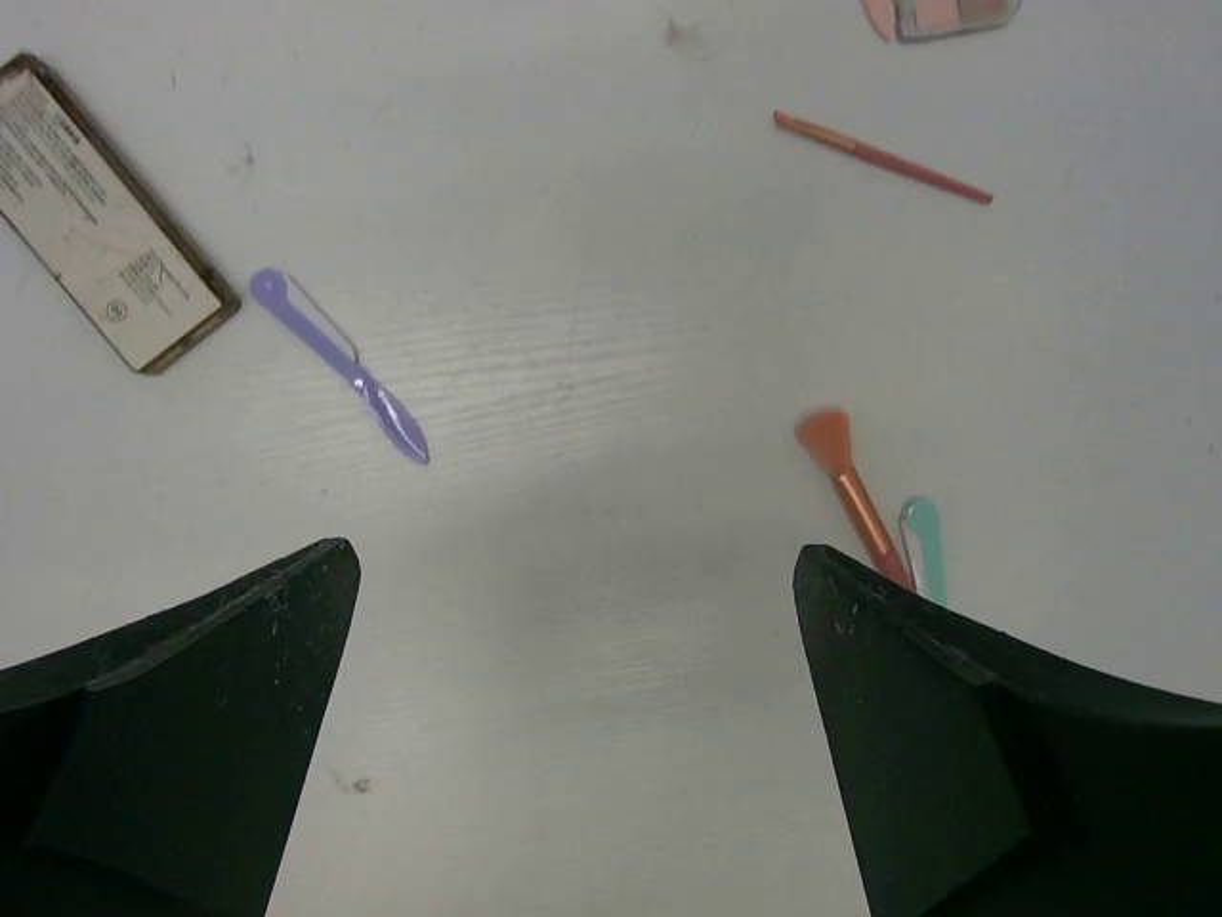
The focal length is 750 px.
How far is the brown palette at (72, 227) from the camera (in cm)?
30.5
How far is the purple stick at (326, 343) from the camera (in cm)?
31.2
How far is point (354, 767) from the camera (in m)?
0.325
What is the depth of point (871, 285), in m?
0.329
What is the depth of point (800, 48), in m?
0.323
